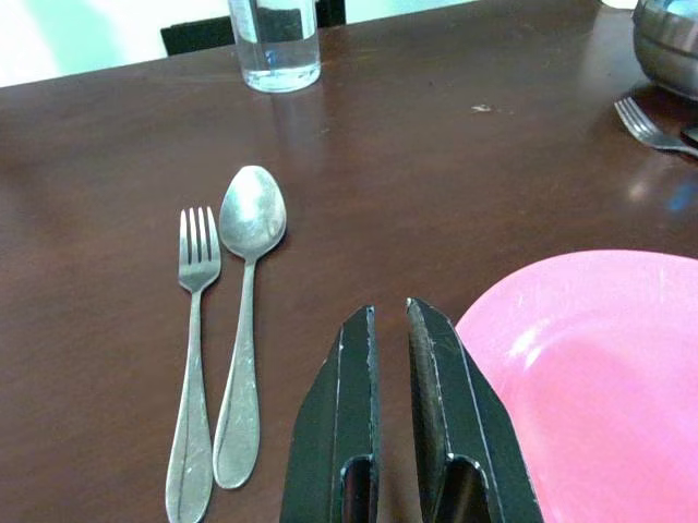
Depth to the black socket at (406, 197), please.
Not found

distance from camera to the fork at (195, 327)?
About 22.3 centimeters

Would you say the spoon at (248, 283) sits under 40 centimeters away from the camera? Reply YES or NO.
YES

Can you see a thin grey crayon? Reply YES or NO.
NO

What's the spatial distance between the surface at (526, 493) and the surface at (453, 268)?
About 19.6 centimeters

